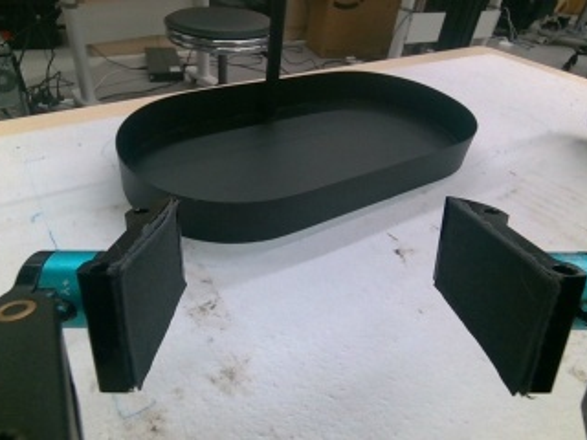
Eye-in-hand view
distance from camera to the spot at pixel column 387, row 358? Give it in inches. Somewhere near 7.3 inches.
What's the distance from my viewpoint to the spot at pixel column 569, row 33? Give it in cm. Approximately 343.7 centimeters.
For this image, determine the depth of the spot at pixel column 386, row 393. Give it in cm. About 17.3 centimeters from the camera.
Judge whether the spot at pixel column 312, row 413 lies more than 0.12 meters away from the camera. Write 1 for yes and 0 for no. 1
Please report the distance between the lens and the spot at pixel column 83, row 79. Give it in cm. Close to 153.4 centimeters.
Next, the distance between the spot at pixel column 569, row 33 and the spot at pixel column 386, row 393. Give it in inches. The distance is about 169.5 inches.
